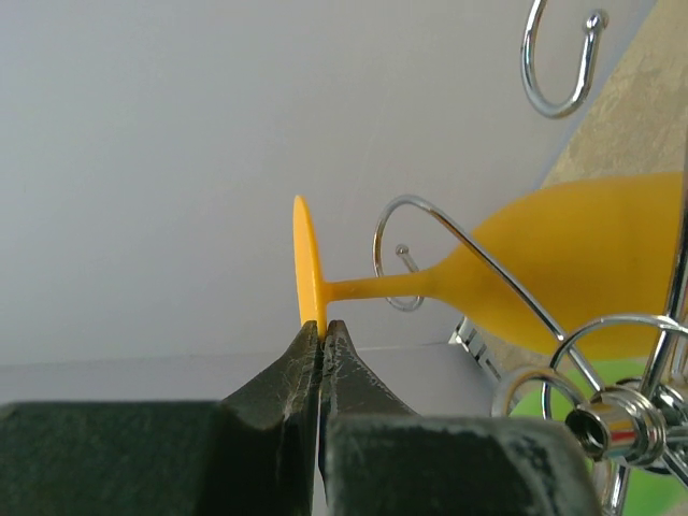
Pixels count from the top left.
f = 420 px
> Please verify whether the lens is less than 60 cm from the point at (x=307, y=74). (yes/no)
yes
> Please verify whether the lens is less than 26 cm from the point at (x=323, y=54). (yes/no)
no
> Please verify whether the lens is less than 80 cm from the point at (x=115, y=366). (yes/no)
yes
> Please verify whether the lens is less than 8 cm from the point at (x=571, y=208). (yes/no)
no
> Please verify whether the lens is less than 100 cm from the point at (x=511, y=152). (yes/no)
yes
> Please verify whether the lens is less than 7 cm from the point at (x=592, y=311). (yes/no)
no
